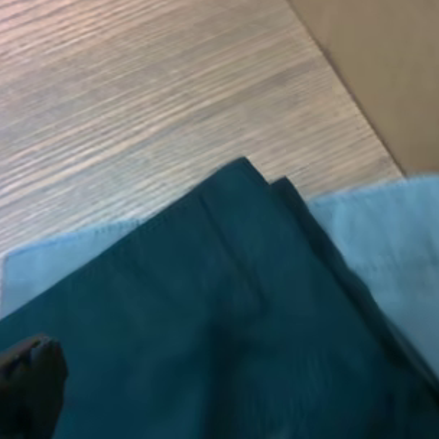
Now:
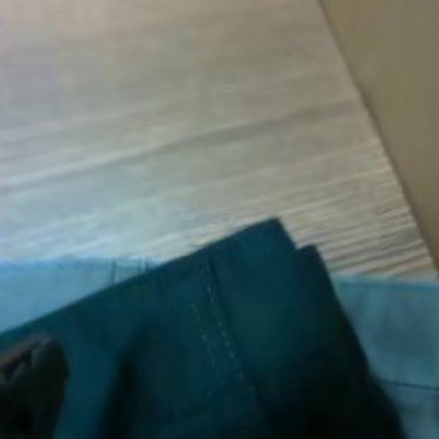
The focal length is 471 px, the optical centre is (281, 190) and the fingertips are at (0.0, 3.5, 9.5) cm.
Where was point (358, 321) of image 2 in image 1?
[331, 228]
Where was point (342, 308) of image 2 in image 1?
[318, 222]
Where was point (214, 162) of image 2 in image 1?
[206, 134]
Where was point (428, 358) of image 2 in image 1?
[385, 244]
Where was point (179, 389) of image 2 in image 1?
[200, 296]
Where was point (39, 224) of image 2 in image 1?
[77, 211]
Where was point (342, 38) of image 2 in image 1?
[297, 5]
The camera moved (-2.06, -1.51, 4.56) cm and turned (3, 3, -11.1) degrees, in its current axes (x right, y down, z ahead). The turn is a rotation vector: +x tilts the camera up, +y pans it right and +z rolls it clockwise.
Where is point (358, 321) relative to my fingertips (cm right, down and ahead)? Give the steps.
Match in image 1: (331, 228)
Lens distortion: small
With the camera's turn undone = (331, 228) rotated by (-3, -3, 11.1) degrees = (296, 259)
Shift in x = 296 - 358 = -62 px
Pixels from centre = 296 - 281 = 15 px
Depth = (focal length × move right - pixels from centre × move ahead) / shift = (471 × (-2.06) - 15 × 4.56) / (-62) = (-970.26 - 68.4) / (-62) = -1038.66 / (-62) = 16.8 cm
Right of the camera = (x - centre x) × depth / focal length = (358 - 281) × 16.8 / 471 = 2.7 cm
Down from the camera = (y - centre y) × depth / focal length = (321 - 190) × 16.8 / 471 = 4.7 cm
From the fingertips = (right, down, depth) - fingertips = (2.7, 4.7, 16.8) - (0.0, 3.5, 9.5) = (2.7, 1.2, 7.3) cm
Would closing now pinch that exact spot? no
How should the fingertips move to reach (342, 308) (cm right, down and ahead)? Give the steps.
Match in image 1: (318, 222)
Lens distortion: small
With the camera's turn undone = (318, 222) rotated by (-3, -3, 11.1) degrees = (284, 251)
Shift in x = 284 - 342 = -58 px
Pixels from centre = 284 - 281 = 3 px
Depth = (focal length × move right - pixels from centre × move ahead) / shift = (471 × (-2.06) - 3 × 4.56) / (-58) = (-970.26 - 13.68) / (-58) = -983.94 / (-58) = 17.0 cm
Right of the camera = (x - centre x) × depth / focal length = (342 - 281) × 17.0 / 471 = 2.2 cm
Down from the camera = (y - centre y) × depth / focal length = (308 - 190) × 17.0 / 471 = 4.3 cm
From the fingertips = (right, down, depth) - fingertips = (2.2, 4.3, 17.0) - (0.0, 3.5, 9.5) = (2.2, 0.8, 7.5) cm
Would closing now pinch that exact spot? no
